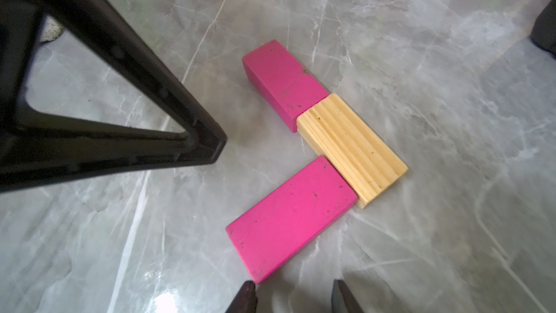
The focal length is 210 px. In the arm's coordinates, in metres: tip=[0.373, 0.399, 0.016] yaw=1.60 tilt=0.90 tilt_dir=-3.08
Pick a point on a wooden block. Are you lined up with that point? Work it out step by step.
Wooden block: pixel (337, 134)
Going straight down, the gripper lands at: (295, 291)
Gap right in the image ≈ 0.023 m
Gap up in the image ≈ 0.072 m
Image right, in the arm's axes = (cos(yaw), sin(yaw)) = (cos(1.60), sin(1.60)) = (-0.029, 1.000)
Image up, in the arm's axes = (-sin(yaw), cos(yaw)) = (-1.000, -0.029)
Move = gap right × image right + gap up × image up = 0.023 × (-0.029, 1.000) + 0.072 × (-1.000, -0.029) = (-0.073, 0.021) m
Goal = tip + move = (0.373, 0.399) + (-0.073, 0.021) = (0.300, 0.420) m
Length of the move = √((-0.073)² + 0.021²) = 0.076 m
Lined up (within 0.02 m)? 0.076 ≥ 0.02, so no
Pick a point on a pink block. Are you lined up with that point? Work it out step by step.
Pink block: pixel (272, 231)
Going straight down, the gripper lands at: (295, 291)
Gap right in the image ≈ -0.010 m
Gap up in the image ≈ 0.024 m
Image right, in the arm's axes = (cos(yaw), sin(yaw)) = (cos(1.60), sin(1.60)) = (-0.029, 1.000)
Image up, in the arm's axes = (-sin(yaw), cos(yaw)) = (-1.000, -0.029)
Move = gap right × image right + gap up × image up = -0.010 × (-0.029, 1.000) + 0.024 × (-1.000, -0.029) = (-0.024, -0.011) m
Goal = tip + move = (0.373, 0.399) + (-0.024, -0.011) = (0.349, 0.388) m
Length of the move = √((-0.024)² + (-0.011)²) = 0.026 m
Lined up (within 0.02 m)? 0.026 ≥ 0.02, so no
